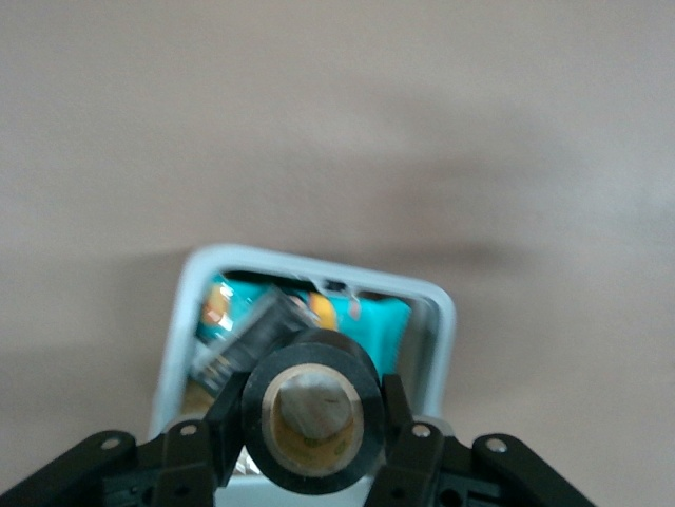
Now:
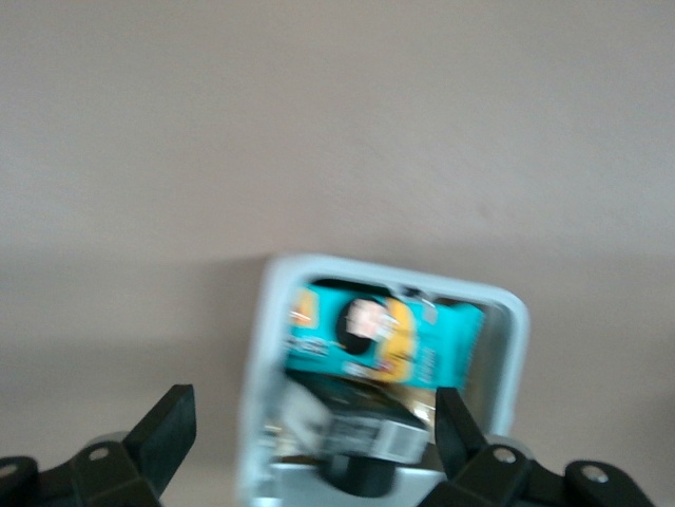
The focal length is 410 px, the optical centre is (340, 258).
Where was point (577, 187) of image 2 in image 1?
[502, 186]
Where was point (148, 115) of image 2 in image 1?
[41, 89]
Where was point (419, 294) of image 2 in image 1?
[343, 288]
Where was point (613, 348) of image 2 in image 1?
[536, 342]
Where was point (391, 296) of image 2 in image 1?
[313, 290]
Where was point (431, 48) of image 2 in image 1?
[361, 39]
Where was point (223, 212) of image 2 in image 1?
[134, 202]
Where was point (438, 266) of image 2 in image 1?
[369, 263]
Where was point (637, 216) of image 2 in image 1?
[556, 215]
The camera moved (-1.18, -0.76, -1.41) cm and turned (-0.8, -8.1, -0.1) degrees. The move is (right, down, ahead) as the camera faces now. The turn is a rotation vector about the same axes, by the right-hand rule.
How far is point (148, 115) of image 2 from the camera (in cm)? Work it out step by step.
Same point in image 1: (41, 89)
Lens distortion: small
Without the rotation = (41, 89) rotated by (0.8, 8.1, 0.1) degrees = (121, 97)
Parallax in x = 121 - 148 = -27 px
Pixels from centre = 121 - 340 = -219 px
Depth = (focal length * move right - pixels from centre * move ahead) / parallax = (410 * (-1.18) - (-219) * (-1.41)) / (-27) = (-483.8 - 308.79) / (-27) = -792.59 / (-27) = 29.4 cm
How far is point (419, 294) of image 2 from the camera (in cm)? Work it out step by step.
Same point in image 1: (343, 288)
Lens distortion: small
Without the rotation = (343, 288) rotated by (0.8, 8.1, 0.1) degrees = (401, 283)
Parallax in x = 401 - 419 = -18 px
Pixels from centre = 401 - 340 = 61 px
Depth = (focal length * move right - pixels from centre * move ahead) / parallax = (410 * (-1.18) - 61 * (-1.41)) / (-18) = (-483.8 - (-86.01)) / (-18) = -397.79 / (-18) = 22.1 cm
